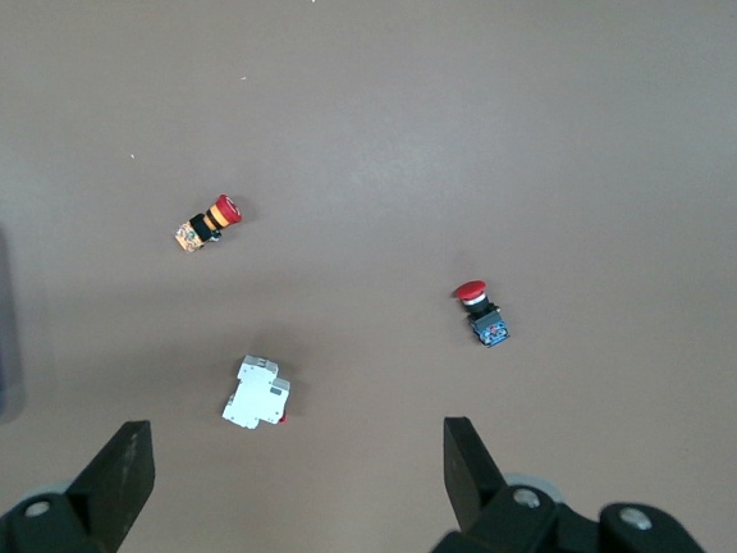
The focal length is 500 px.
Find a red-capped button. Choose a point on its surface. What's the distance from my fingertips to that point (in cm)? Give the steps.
Where the fingertips would meet: at (297, 428), depth ≈ 16.4 cm
Red-capped button: at (474, 289), depth ≈ 60.4 cm
Ahead = object depth − fingertip depth = 60.4 − 16.4 = 44.0 cm
Right of the fingertips ≈ 18.6 cm
Down from the fingertips ≈ -0.8 cm
Total distance = √(ahead² + right² + down²) = √(44.0² + 18.6² + (-0.8)²) = 47.8 cm
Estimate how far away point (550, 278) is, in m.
0.64
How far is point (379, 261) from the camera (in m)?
0.63
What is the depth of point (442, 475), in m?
0.65
